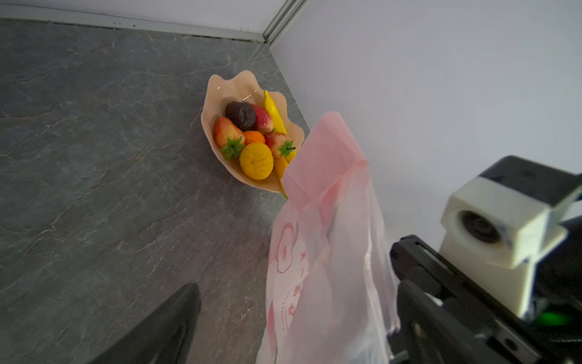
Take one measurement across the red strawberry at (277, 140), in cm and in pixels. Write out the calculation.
Actual size ~ 5.4 cm
Edge pixels: (273, 132), (287, 155)
Size in pixels = sqrt((287 - 273)**2 + (155 - 132)**2) = 27 px
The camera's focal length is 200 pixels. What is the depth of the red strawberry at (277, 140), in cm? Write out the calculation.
Depth = focal length * actual size / size in pixels = 200 * 5.4 / 27 = 40.0 cm
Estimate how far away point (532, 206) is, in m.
0.089
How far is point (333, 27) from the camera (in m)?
0.565
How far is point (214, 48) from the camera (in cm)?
48.4
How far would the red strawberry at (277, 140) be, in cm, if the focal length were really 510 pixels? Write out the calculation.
Depth = focal length * actual size / size in pixels = 510 * 5.4 / 27 = 102.0 cm
